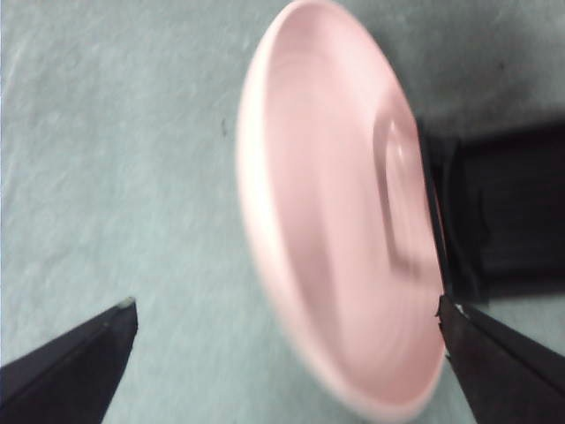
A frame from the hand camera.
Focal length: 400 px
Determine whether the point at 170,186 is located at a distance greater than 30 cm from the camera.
Yes.
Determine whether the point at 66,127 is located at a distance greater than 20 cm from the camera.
Yes.
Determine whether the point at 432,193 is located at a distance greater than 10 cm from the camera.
Yes.
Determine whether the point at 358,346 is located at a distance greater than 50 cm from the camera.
No.
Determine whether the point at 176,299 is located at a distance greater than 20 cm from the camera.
Yes.
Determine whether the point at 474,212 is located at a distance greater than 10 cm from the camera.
Yes.
